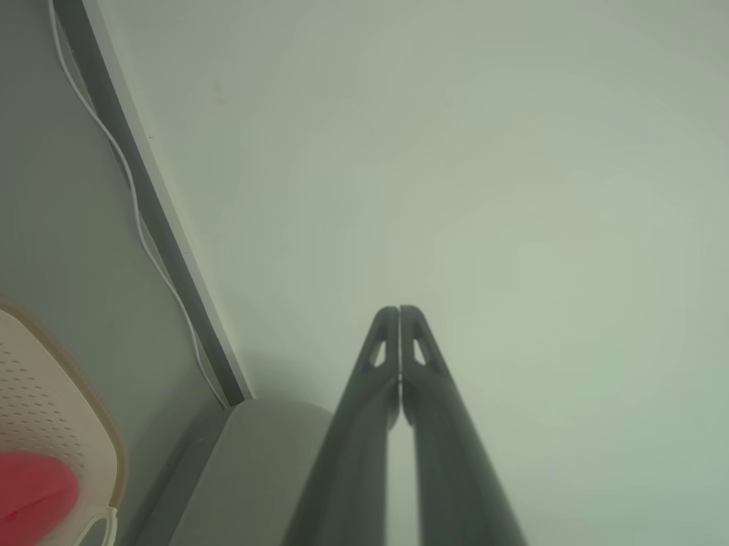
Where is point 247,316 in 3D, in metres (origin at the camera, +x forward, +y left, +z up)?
(0.839, 0.252, -0.096)

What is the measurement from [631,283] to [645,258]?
5.8 centimetres

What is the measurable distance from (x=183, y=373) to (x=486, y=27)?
0.848m

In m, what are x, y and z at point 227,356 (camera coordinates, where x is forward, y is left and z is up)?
(0.896, 0.318, -0.197)

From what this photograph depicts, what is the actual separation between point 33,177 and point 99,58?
0.214 metres

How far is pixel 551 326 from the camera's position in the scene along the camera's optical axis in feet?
2.442

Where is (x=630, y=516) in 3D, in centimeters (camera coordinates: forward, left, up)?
(100.5, -82.0, -75.6)

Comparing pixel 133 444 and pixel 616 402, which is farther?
pixel 616 402

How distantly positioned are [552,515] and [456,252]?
968 millimetres

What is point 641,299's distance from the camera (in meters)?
0.687

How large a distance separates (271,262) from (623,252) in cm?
67.7

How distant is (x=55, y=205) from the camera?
0.567 metres

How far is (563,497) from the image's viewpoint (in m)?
0.999

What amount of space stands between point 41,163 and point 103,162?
4.29 inches

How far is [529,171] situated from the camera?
0.602 m

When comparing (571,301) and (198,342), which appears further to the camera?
(198,342)

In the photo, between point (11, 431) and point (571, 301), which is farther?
point (571, 301)

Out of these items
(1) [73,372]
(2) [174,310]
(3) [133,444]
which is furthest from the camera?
(2) [174,310]

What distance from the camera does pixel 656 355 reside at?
74.1 centimetres

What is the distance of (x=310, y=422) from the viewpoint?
2.414 ft

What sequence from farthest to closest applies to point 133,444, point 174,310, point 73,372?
point 174,310
point 133,444
point 73,372

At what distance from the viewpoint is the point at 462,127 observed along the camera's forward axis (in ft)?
1.915

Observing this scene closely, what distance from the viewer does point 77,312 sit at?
58.7cm
